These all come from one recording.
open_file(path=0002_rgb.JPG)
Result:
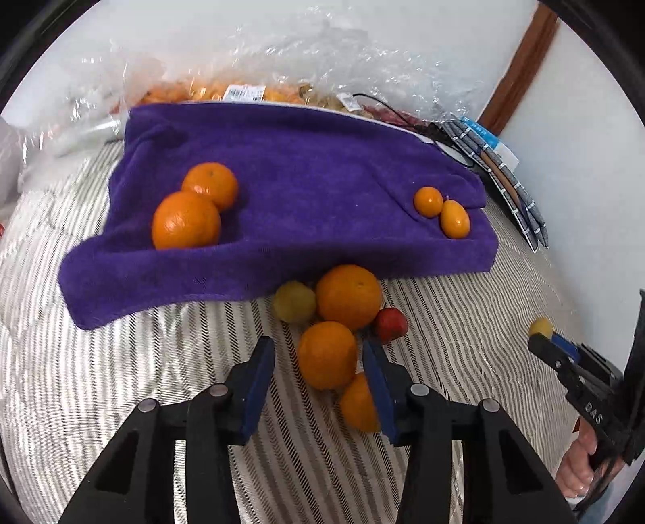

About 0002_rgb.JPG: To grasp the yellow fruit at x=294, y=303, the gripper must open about 2.4 centimetres.
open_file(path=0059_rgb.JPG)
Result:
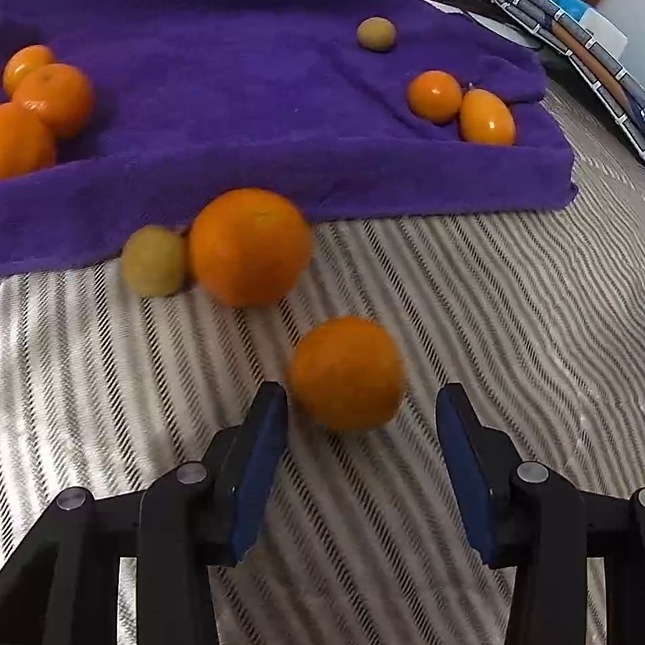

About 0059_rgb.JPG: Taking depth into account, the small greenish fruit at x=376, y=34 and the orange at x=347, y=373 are 24.7 centimetres apart.
